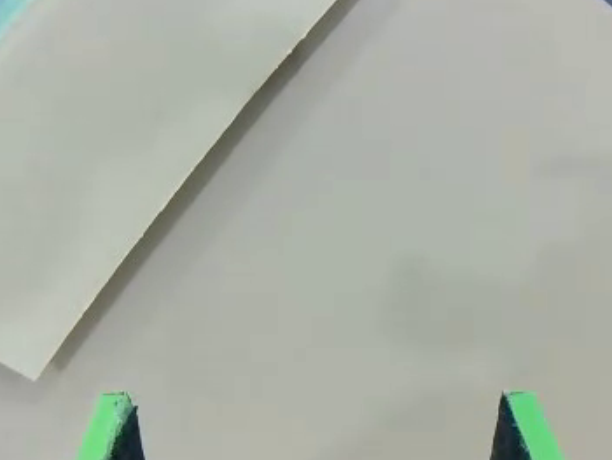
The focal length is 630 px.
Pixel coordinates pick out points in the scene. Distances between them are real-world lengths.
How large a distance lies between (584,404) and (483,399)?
2.76 inches

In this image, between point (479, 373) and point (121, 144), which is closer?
point (121, 144)

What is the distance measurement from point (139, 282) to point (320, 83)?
0.162 m

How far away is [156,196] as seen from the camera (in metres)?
0.340

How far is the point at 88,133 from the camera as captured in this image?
1.011 feet

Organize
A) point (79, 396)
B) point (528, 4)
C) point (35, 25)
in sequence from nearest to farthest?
point (35, 25), point (79, 396), point (528, 4)

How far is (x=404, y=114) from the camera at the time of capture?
382mm

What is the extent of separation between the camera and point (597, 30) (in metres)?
0.398

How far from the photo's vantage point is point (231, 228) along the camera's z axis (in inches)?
14.52

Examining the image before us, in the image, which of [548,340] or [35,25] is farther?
[548,340]

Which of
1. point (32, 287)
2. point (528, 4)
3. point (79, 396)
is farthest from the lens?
point (528, 4)

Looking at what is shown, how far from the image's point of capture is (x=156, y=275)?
0.364m

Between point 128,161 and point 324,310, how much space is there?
5.49 inches

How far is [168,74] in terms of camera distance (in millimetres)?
323

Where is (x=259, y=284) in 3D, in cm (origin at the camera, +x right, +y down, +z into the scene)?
(-2.7, 3.1, 36.6)

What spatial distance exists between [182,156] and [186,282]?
0.074 meters

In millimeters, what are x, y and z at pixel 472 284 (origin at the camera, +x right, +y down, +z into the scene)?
(100, 33, 371)

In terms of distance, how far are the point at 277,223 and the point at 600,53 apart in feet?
0.828

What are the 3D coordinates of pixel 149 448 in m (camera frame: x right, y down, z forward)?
(-0.095, 0.128, 0.352)

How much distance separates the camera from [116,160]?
321mm

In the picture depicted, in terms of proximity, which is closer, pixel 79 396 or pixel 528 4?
pixel 79 396

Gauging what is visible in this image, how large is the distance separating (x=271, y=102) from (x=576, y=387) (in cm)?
26.1

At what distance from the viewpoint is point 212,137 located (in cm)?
34.8
